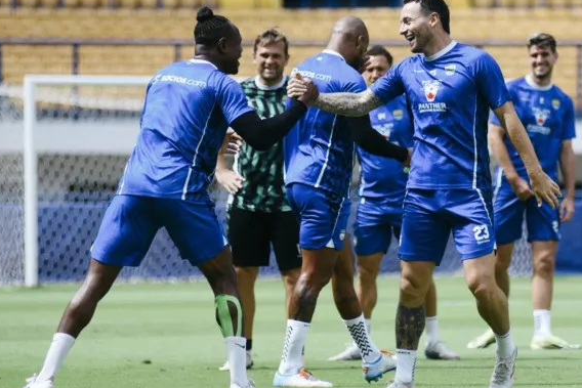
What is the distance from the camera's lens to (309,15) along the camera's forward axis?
46.9 m

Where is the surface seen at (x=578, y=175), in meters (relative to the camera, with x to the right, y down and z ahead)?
(5.25, -0.34, 46.44)

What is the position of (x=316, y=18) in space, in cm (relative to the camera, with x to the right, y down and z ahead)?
(46, -323, 4690)

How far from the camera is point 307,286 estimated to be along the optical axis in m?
16.5

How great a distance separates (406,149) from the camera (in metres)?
16.4

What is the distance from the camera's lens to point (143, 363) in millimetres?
18470

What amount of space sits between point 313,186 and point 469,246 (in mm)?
2381

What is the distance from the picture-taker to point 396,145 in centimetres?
1622

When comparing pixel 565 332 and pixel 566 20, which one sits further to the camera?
pixel 566 20

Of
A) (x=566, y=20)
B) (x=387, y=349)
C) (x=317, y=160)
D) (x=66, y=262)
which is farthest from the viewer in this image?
(x=566, y=20)

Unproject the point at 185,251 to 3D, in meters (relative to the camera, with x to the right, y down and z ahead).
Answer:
(-0.57, 0.31, 13.79)

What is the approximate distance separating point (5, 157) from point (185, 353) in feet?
48.6

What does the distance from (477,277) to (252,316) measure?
4.61m

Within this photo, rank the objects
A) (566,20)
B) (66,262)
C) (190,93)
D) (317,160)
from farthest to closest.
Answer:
(566,20) → (66,262) → (317,160) → (190,93)

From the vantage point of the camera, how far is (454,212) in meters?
14.2

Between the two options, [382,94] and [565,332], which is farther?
[565,332]

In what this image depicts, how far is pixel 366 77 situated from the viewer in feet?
67.1

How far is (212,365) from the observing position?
18173 mm

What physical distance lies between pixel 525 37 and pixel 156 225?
33190 millimetres

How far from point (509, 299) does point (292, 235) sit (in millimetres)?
11381

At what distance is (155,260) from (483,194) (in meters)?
21.2

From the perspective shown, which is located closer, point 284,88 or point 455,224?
point 455,224

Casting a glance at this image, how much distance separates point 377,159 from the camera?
66.3ft
